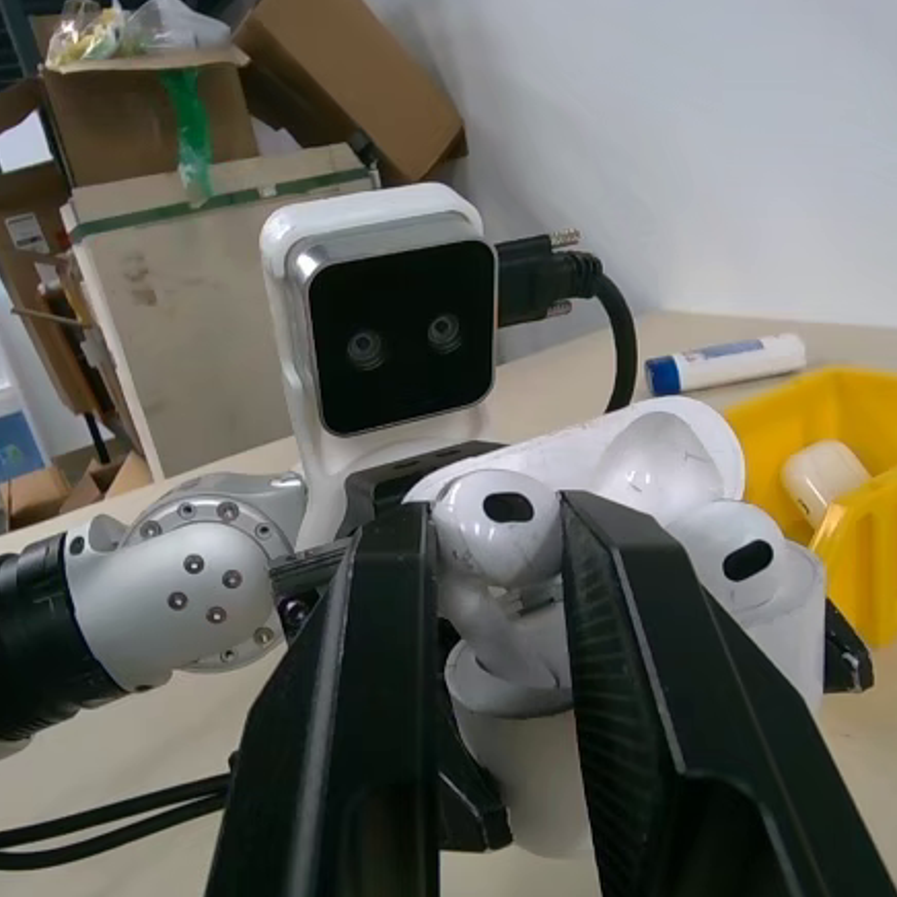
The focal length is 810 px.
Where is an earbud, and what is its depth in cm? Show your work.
Location: (733, 540)
Edge pixels: (707, 504), (768, 599)
Size in the image = √((768 - 707)² + (599 - 504)²) = 113 px
True size ≈ 1.5 cm
Depth = focal length × true size / size in the image = 810 × 1.5 / 113 = 10.8 cm
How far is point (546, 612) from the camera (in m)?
0.109
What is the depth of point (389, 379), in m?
0.187
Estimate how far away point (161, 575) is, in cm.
25.6
